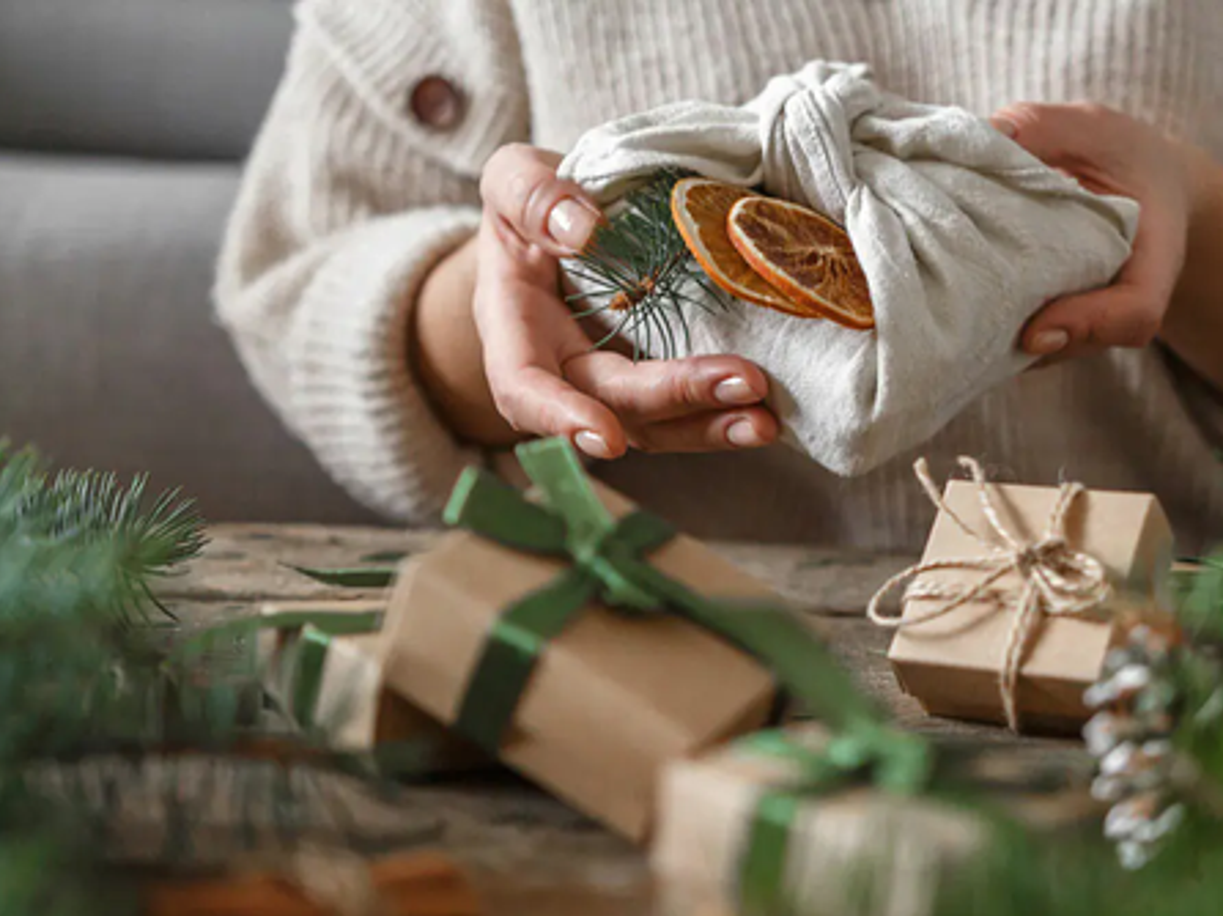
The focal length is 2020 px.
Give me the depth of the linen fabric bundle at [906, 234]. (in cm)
roughly 68.8cm
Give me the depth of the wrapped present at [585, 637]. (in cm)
roughly 51.8cm
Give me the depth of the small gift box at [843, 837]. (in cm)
roughly 45.0cm
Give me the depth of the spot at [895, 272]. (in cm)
roughly 67.0cm
